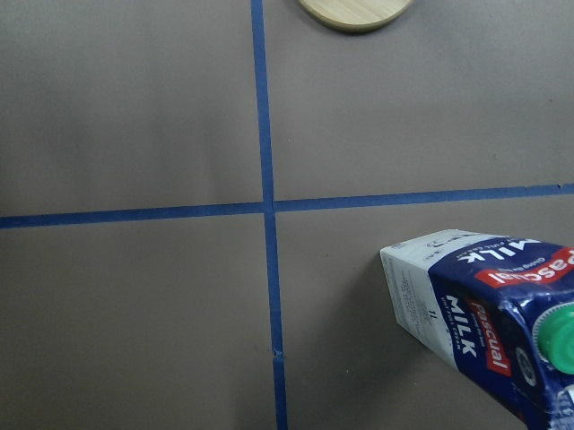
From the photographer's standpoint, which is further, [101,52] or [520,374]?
[101,52]

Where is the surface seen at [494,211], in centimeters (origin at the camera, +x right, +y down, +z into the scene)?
(18.7, -0.5, 37.6)

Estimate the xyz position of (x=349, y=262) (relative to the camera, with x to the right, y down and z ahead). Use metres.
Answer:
(0.055, 0.041, 0.371)

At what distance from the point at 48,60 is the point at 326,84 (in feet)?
0.765

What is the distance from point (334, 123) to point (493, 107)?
143 mm

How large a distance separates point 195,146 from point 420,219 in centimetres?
20.7

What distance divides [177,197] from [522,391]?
0.922 ft

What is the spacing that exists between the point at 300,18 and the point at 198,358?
12.16 inches

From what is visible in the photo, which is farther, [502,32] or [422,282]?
[502,32]

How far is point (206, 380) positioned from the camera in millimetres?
371

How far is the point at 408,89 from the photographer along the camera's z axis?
364 mm

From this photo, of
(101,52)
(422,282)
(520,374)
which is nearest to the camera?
(520,374)

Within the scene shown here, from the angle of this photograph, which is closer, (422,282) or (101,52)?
(422,282)

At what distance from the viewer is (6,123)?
34.8 cm

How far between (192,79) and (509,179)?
29.3 cm

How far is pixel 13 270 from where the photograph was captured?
355 mm

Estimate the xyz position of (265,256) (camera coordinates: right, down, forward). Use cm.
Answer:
(-2.0, 3.5, 36.7)

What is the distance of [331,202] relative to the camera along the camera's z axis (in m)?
0.367

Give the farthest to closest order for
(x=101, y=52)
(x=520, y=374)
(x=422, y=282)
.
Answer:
(x=101, y=52), (x=422, y=282), (x=520, y=374)

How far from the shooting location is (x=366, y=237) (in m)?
0.371

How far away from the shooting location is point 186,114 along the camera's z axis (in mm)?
355

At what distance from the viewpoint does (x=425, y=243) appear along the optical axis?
0.319 metres

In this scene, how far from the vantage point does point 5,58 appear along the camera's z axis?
0.345m
